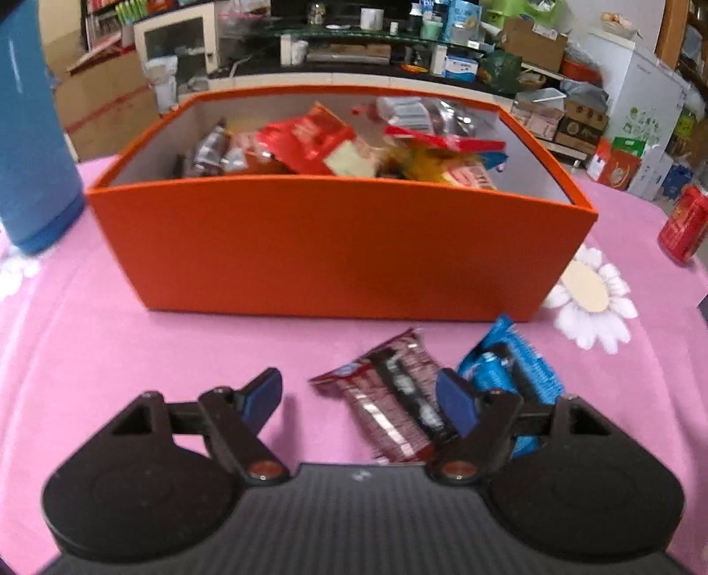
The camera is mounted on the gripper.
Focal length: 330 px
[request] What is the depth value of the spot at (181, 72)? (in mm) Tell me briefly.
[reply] I'd estimate 1211 mm.
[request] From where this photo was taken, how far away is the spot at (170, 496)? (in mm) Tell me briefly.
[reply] It's roughly 47 mm from the lens.
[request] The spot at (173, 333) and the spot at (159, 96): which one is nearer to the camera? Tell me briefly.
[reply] Looks like the spot at (173, 333).
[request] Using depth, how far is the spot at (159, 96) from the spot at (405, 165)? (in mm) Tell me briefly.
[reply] Around 1678 mm.
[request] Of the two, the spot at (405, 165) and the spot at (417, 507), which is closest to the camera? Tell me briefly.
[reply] Closer: the spot at (417, 507)
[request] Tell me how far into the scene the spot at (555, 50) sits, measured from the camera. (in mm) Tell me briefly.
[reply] I'd say 1057 mm.
